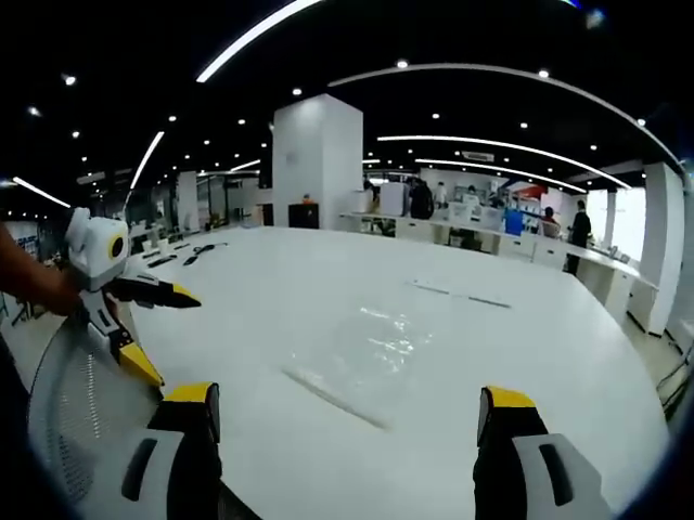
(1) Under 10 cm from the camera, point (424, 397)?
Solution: no
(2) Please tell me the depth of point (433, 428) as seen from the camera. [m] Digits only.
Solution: 0.201
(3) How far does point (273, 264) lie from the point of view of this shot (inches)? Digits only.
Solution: 29.7
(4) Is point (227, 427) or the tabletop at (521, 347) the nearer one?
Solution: point (227, 427)
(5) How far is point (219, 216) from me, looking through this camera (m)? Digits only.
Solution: 5.338
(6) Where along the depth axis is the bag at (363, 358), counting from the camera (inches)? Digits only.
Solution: 12.9
